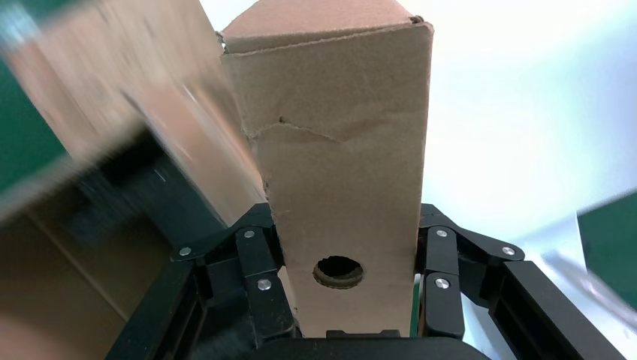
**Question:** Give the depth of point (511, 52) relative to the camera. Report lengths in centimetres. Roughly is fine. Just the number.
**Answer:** 44

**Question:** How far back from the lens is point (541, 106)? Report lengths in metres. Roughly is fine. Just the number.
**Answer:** 0.47

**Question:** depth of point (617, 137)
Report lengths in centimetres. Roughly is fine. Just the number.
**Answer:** 49

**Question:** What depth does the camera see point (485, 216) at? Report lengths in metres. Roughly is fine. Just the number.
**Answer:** 0.53

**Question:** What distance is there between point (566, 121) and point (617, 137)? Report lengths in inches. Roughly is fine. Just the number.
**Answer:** 4

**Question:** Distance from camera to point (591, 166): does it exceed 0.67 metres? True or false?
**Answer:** false

